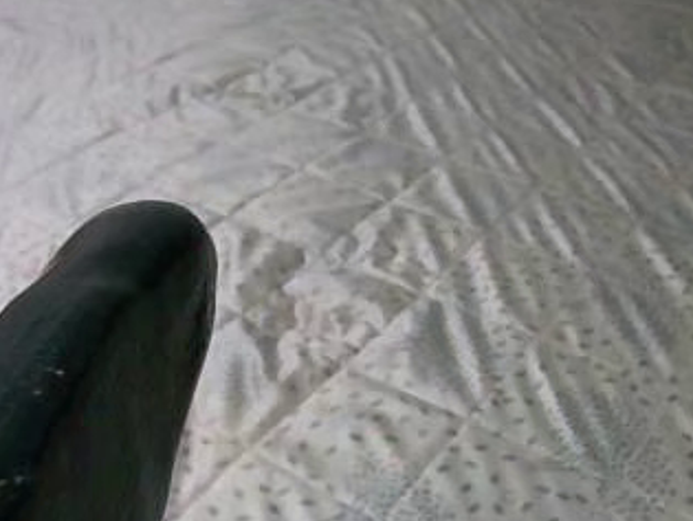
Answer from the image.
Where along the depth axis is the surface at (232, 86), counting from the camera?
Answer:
It's about 93.2 centimeters away.
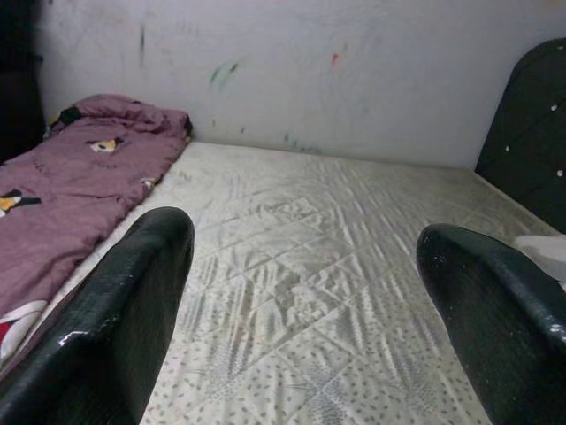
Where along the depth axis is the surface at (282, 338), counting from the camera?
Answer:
It's about 59.4 centimeters away.
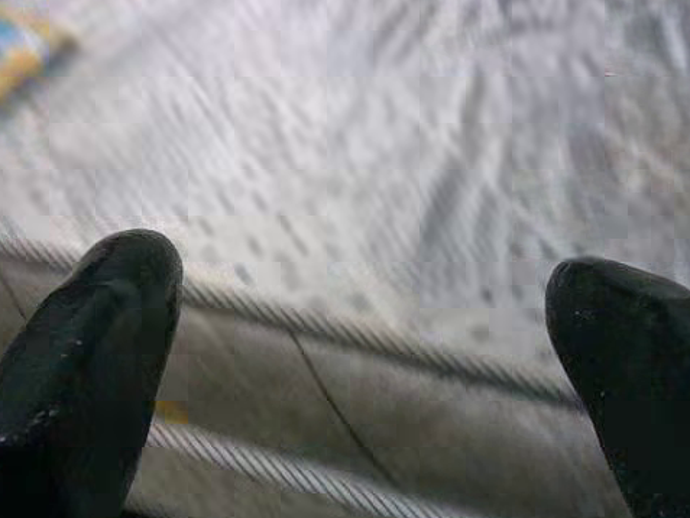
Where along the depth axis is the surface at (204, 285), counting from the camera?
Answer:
It's about 25.8 centimeters away.
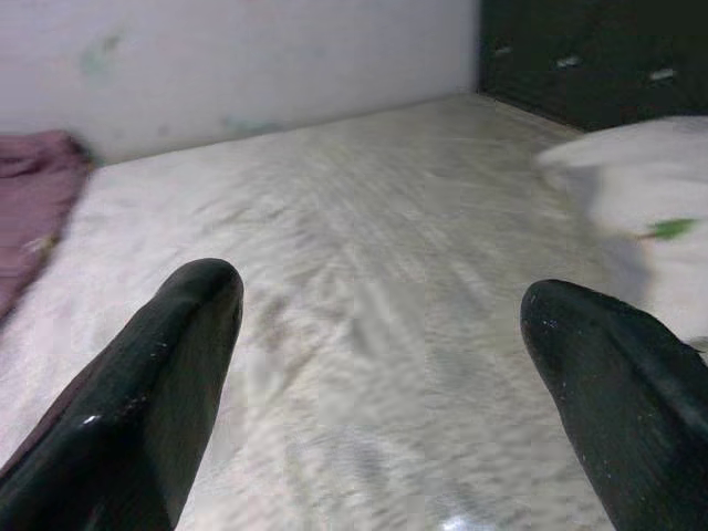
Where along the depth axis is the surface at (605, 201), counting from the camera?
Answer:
It's about 65.1 centimeters away.
